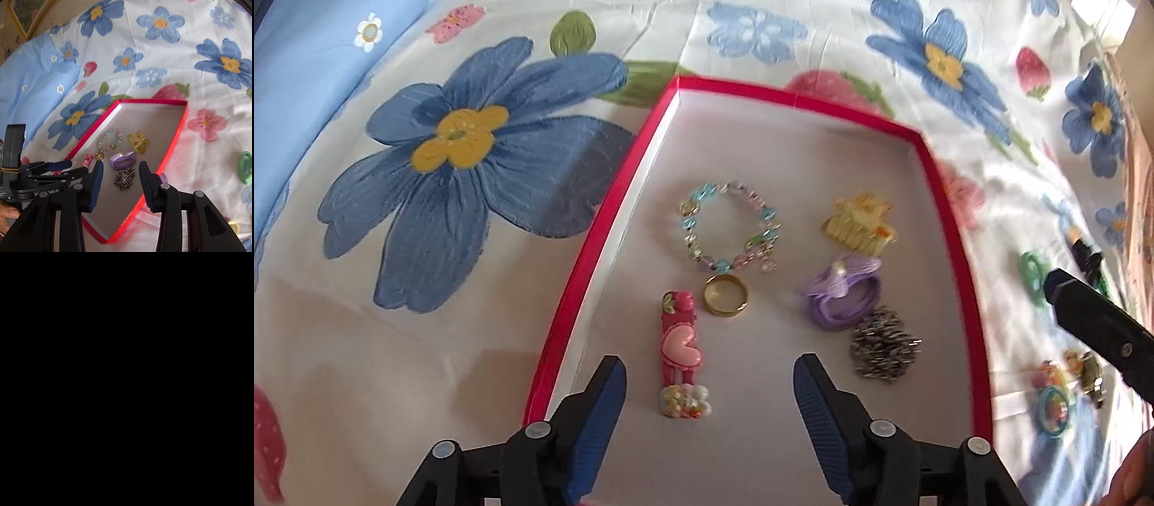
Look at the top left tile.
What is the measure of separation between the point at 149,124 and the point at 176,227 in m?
0.23

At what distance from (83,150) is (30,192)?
0.20m

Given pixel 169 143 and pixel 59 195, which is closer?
pixel 59 195

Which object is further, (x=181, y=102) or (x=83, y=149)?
(x=83, y=149)

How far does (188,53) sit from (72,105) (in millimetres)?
527

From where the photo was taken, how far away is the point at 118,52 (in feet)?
1.54

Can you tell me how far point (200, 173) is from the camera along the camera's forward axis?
0.14m

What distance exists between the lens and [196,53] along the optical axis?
0.33m

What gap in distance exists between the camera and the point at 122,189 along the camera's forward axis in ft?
0.57

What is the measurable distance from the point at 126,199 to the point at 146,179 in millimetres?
103

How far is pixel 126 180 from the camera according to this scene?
0.18m

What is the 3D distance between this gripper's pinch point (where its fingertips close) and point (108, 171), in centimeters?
10.1

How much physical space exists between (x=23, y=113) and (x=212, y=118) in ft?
2.55

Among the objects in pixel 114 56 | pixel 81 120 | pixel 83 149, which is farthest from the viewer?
pixel 114 56

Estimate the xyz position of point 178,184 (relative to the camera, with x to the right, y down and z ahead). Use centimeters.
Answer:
(7.8, 8.3, 14.7)

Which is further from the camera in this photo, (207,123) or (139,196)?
(207,123)

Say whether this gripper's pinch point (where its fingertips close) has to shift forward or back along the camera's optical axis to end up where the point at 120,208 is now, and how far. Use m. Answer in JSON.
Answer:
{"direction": "forward", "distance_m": 0.022}

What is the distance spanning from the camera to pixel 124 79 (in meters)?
0.43

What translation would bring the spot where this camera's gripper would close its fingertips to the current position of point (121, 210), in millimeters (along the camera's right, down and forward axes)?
(1, 82, 19)

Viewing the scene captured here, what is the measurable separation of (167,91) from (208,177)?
246mm

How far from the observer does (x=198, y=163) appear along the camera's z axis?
6.12 inches

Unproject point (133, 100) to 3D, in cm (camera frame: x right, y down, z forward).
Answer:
(2.0, -7.1, 32.1)

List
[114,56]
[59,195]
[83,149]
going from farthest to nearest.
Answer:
[114,56] > [83,149] > [59,195]

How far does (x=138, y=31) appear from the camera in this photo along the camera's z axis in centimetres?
36.6

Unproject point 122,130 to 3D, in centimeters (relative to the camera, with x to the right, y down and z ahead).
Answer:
(-0.9, 1.0, 28.4)

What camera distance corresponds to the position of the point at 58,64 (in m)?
0.62

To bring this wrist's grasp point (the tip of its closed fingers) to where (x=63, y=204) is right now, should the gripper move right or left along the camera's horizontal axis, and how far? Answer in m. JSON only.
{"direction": "left", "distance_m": 0.032}
